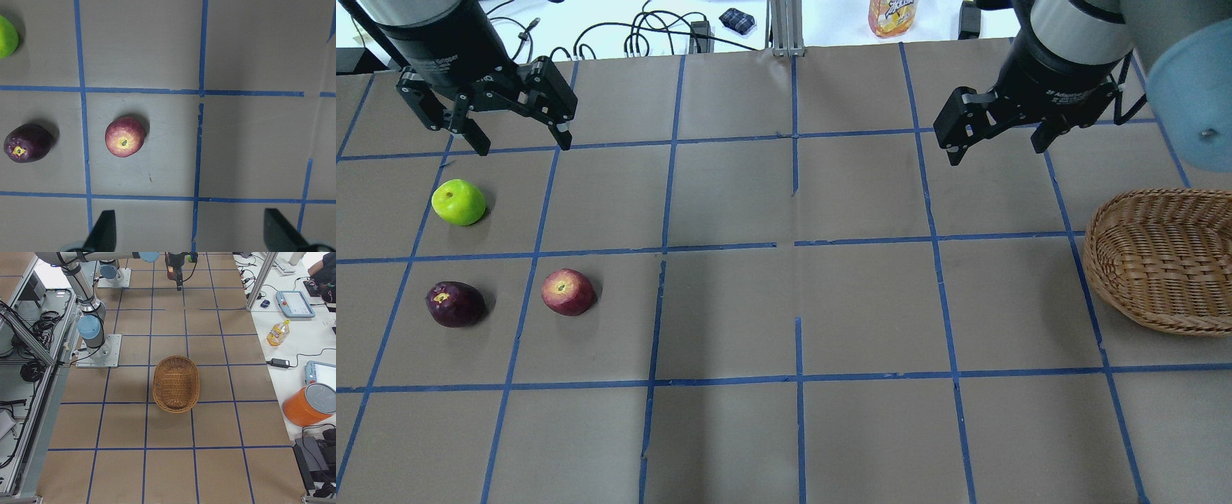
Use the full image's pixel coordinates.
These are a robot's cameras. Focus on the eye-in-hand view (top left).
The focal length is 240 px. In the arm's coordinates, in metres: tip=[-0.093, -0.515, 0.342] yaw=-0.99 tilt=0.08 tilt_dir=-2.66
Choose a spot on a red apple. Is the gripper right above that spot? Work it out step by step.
Red apple: pixel (124, 143)
Where the gripper would land: (178, 121)
Offset right in the picture ≈ -0.100 m
Offset up in the picture ≈ -0.029 m
Picture right, in the arm's axes = (cos(yaw), sin(yaw)) = (cos(-0.99), sin(-0.99)) = (0.549, -0.836)
Picture up, in the arm's axes = (-sin(yaw), cos(yaw)) = (0.836, 0.549)
Move = offset right · picture right + offset up · picture up = -0.100 · (0.549, -0.836) + (-0.029) · (0.836, 0.549) = (-0.079, 0.068) m
Target = tip + move = (-0.093, -0.515) + (-0.079, 0.068) = (-0.172, -0.447) m
Distance to move = √((-0.079)² + 0.068²) = 0.104 m
Lined up (within 0.02 m)? 0.104 ≥ 0.02, so no
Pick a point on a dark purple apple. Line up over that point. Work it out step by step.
Dark purple apple: pixel (27, 143)
Where the gripper would land: (178, 121)
Offset right in the picture ≈ -0.275 m
Offset up in the picture ≈ -0.023 m
Picture right, in the arm's axes = (cos(yaw), sin(yaw)) = (cos(-0.99), sin(-0.99)) = (0.549, -0.836)
Picture up, in the arm's axes = (-sin(yaw), cos(yaw)) = (0.836, 0.549)
Move = offset right · picture right + offset up · picture up = -0.275 · (0.549, -0.836) + (-0.023) · (0.836, 0.549) = (-0.170, 0.217) m
Target = tip + move = (-0.093, -0.515) + (-0.170, 0.217) = (-0.263, -0.298) m
Distance to move = √((-0.170)² + 0.217²) = 0.276 m
Lined up before the move (within 0.02 m)? 0.276 ≥ 0.02, so no
